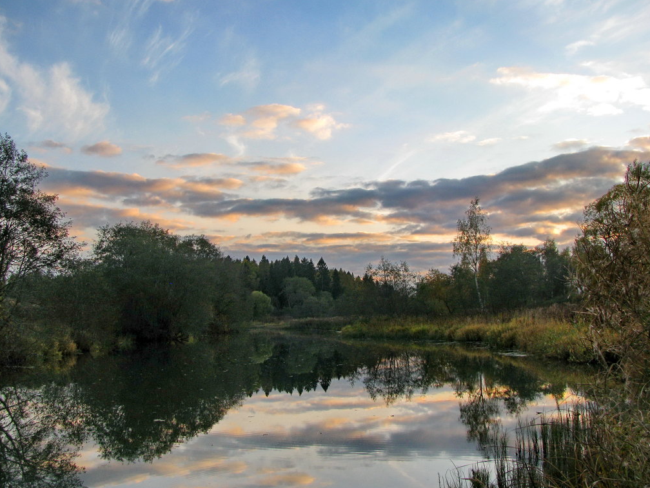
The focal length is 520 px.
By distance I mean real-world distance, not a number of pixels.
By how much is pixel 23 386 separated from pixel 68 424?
681 cm

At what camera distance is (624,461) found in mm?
3791

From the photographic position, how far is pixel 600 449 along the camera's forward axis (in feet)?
13.3

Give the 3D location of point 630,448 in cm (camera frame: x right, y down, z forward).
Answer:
(231, 155, 398)

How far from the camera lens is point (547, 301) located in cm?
3924

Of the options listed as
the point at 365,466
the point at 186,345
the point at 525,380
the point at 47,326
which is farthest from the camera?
the point at 186,345

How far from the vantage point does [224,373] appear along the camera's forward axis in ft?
61.3

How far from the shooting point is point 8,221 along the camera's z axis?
19.7 m

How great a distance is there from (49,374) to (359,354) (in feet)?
45.5

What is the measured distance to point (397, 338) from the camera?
37.7 m

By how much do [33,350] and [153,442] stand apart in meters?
15.1

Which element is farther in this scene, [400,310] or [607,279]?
[400,310]

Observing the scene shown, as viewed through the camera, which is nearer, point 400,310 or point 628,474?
point 628,474

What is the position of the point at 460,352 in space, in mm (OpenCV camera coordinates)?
(6161, 4903, 23820)

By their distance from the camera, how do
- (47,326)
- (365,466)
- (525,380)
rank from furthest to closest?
(47,326) > (525,380) > (365,466)

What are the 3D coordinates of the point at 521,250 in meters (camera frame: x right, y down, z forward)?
(17.81, 0.61, 47.36)

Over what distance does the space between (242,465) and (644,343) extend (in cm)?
533

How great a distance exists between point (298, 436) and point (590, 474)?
233 inches

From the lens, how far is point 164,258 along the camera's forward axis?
39.5 m

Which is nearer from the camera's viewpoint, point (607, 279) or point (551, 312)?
point (607, 279)

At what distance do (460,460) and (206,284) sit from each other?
36820 mm

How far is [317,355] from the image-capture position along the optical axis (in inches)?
1036

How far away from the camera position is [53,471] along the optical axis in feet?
24.1
